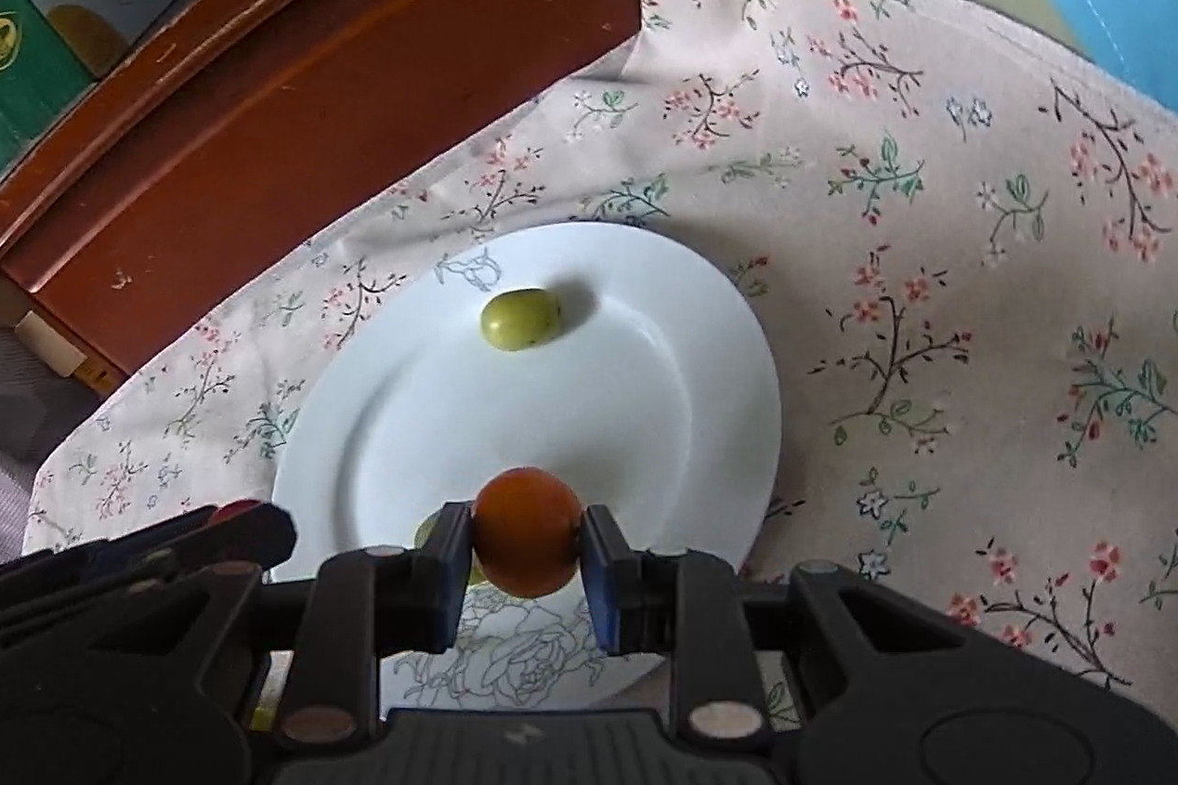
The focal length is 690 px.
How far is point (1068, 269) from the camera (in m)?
0.16
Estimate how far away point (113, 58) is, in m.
0.28
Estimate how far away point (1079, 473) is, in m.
0.15
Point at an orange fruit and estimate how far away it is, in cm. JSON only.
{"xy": [528, 515], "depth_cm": 13.7}
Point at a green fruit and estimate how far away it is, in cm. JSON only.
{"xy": [522, 318], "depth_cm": 26.0}
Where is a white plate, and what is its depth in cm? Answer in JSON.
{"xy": [651, 406], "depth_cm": 23.2}
